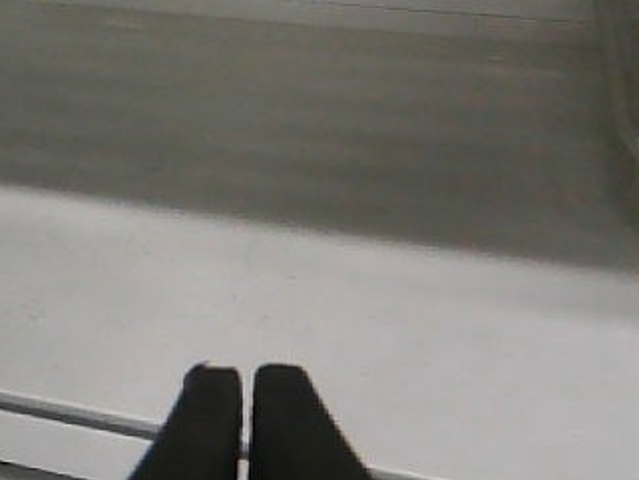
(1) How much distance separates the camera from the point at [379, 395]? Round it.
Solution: 46 centimeters
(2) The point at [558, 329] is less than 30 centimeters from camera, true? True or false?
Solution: false
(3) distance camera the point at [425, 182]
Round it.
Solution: 56 centimeters
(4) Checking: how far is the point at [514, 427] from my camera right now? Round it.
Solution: 44 centimeters
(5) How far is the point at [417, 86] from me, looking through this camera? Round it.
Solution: 63 centimeters
